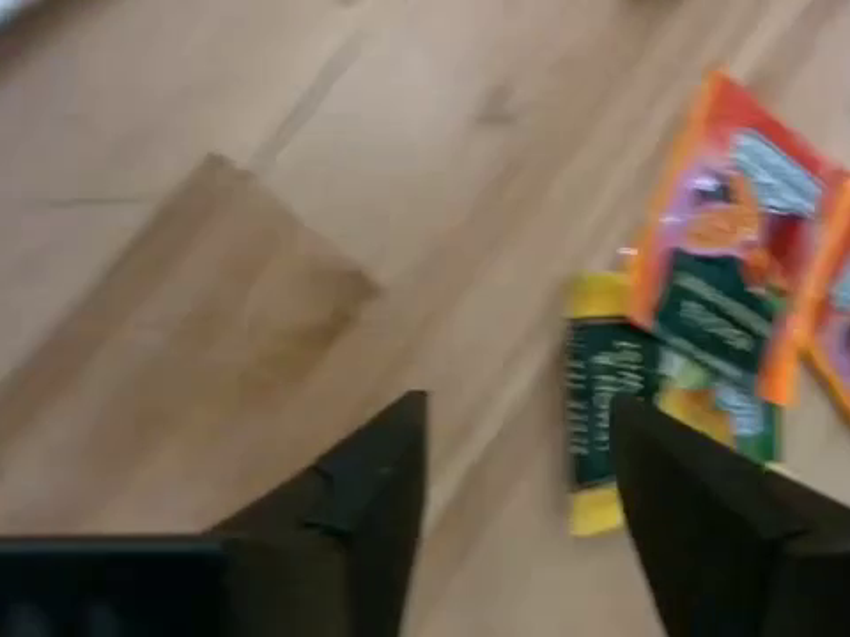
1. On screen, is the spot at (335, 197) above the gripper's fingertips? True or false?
True.
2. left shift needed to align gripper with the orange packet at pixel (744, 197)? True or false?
false
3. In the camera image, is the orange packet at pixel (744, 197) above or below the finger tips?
The orange packet at pixel (744, 197) appears above the finger tips in the camera image.
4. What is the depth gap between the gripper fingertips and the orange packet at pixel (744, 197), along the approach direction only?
2.8 inches ahead.
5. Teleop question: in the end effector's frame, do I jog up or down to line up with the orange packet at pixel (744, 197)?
Go up.
